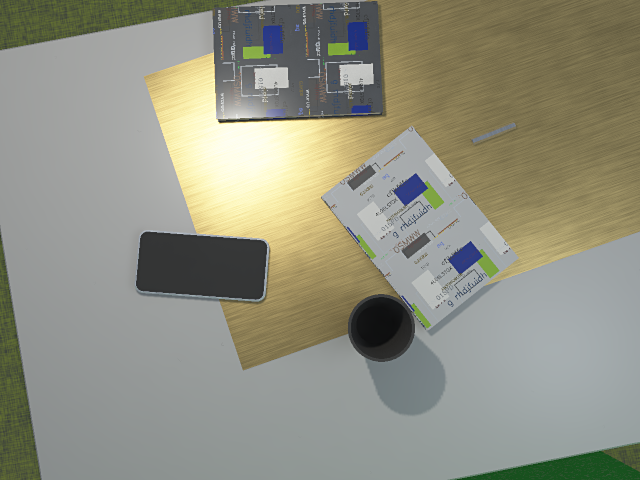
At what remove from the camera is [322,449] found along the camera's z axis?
88.4 centimetres

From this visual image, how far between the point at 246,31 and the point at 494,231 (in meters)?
0.36

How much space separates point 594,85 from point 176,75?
1.560ft

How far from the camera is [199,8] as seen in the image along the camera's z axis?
6.200 ft

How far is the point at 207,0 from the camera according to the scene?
1.89 meters

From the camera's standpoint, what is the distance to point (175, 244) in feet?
2.93

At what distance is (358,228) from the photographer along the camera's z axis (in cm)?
88.9

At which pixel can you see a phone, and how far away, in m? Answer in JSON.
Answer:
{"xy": [202, 265], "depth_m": 0.890}

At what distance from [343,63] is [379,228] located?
0.19m

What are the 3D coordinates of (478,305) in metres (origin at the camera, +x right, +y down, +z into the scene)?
(0.177, 0.073, 0.896)

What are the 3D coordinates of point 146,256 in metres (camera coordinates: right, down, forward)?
(-0.192, 0.018, 0.891)

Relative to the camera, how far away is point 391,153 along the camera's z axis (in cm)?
89.5

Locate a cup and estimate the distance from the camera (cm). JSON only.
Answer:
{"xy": [381, 327], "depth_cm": 89.0}

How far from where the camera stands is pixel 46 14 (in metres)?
1.89

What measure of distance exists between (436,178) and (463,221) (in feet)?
0.18

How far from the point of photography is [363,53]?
2.960 feet
